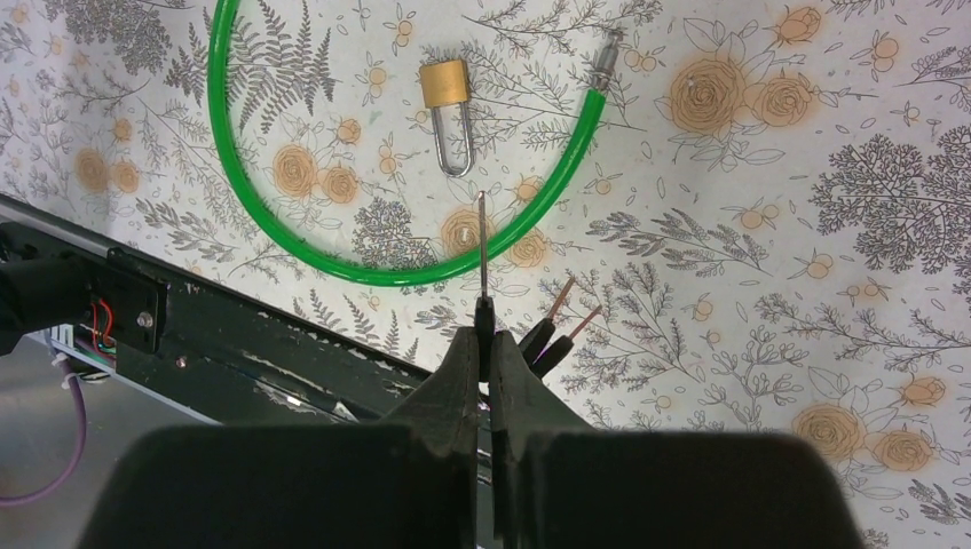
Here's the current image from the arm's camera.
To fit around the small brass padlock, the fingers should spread 1.0 in.
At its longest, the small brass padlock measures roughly 2.8 in.
